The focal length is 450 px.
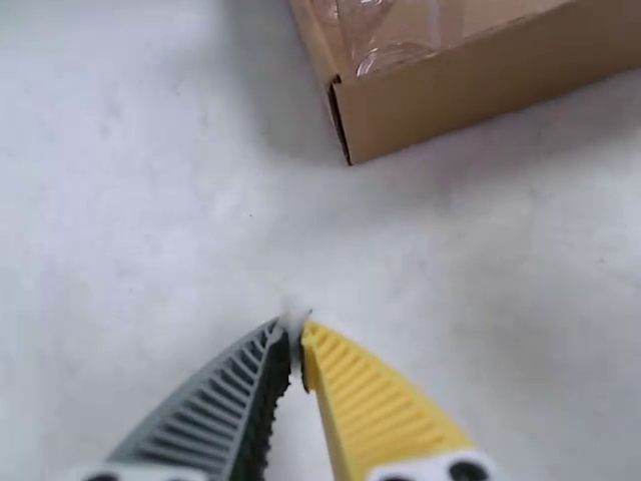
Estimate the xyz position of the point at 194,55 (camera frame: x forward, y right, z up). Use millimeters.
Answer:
(219, -61, 90)

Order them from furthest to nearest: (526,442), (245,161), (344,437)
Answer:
(245,161) > (526,442) > (344,437)

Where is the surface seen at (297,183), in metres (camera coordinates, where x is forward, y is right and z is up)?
(0.185, -0.010, 0.024)

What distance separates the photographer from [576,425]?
14.0 centimetres

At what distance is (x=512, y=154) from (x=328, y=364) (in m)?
0.114

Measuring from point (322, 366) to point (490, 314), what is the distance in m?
0.073

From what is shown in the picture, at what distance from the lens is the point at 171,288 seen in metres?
0.178

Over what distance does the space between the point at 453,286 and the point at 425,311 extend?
0.044 feet

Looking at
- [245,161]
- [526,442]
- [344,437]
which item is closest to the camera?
[344,437]

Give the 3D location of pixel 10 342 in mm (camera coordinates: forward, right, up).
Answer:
(182, -125, -40)

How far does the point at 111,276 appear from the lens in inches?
7.26

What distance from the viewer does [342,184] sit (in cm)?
18.1

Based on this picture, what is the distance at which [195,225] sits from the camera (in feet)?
0.609

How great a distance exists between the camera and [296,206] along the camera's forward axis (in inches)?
7.13

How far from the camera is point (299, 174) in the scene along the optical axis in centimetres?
18.6

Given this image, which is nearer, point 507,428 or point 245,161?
point 507,428

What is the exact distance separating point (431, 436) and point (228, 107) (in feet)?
0.544

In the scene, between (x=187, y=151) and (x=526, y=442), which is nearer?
(x=526, y=442)

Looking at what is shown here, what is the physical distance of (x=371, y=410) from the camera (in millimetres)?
95

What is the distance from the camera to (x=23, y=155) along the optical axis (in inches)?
8.47

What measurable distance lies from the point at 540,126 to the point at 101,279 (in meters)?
0.184

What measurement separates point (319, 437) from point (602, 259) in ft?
0.373

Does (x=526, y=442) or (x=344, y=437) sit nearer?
(x=344, y=437)
